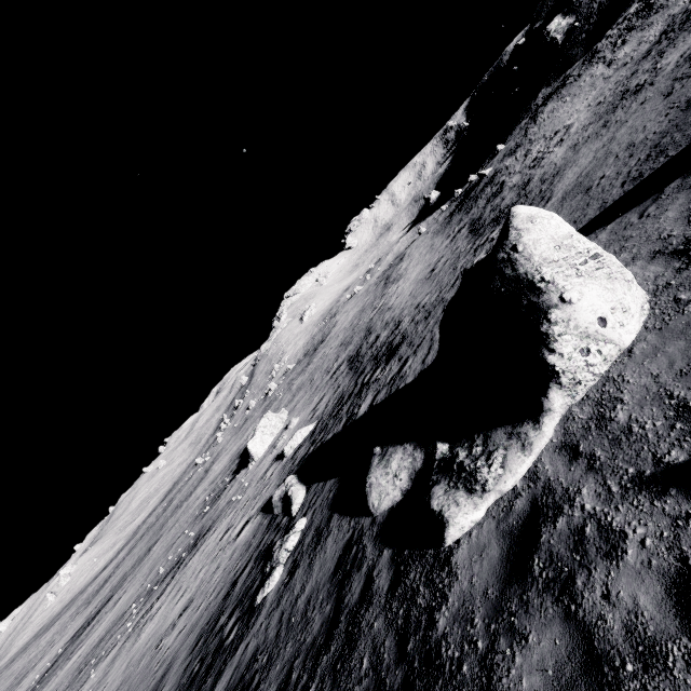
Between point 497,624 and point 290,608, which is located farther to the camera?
point 290,608

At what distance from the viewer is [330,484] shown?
1392cm

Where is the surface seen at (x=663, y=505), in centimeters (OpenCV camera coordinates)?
(356, 179, 387)

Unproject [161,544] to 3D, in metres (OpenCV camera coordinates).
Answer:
(-20.96, 22.68, 39.34)

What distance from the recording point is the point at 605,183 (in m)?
12.6

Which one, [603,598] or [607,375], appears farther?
[607,375]

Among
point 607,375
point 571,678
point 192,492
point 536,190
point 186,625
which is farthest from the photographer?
point 192,492

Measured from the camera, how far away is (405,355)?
18.6 meters

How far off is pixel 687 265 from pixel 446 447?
5.72 meters

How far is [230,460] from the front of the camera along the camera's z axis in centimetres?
4844

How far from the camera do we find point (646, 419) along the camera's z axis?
15.5 feet

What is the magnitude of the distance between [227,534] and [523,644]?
2229 cm

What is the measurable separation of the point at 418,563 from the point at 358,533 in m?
3.10

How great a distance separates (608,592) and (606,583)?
9 cm

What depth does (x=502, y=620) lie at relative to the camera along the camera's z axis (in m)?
4.49

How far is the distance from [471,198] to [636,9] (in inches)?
872

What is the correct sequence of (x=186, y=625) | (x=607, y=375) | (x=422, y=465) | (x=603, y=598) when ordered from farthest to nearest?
(x=186, y=625), (x=422, y=465), (x=607, y=375), (x=603, y=598)

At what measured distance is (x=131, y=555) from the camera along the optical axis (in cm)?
5234

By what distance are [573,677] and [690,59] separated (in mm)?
23875

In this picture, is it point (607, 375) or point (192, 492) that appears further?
point (192, 492)

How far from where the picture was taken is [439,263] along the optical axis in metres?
32.3

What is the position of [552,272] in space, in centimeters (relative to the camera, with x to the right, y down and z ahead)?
(397, -140, 663)

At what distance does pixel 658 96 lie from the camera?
15328 millimetres
